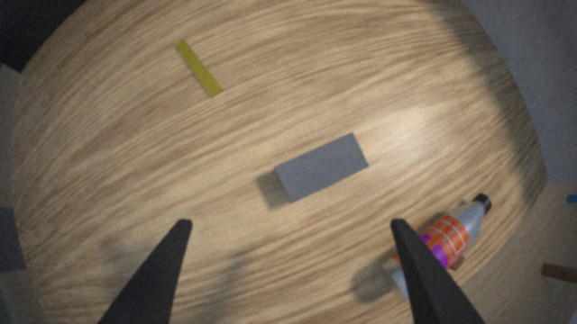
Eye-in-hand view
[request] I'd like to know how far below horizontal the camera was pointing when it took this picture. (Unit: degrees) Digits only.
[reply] 82
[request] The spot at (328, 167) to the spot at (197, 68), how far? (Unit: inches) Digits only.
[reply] 8.6
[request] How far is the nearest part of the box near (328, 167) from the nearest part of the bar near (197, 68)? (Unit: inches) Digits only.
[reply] 4.9
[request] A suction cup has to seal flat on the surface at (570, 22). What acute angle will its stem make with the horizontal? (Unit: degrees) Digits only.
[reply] 0
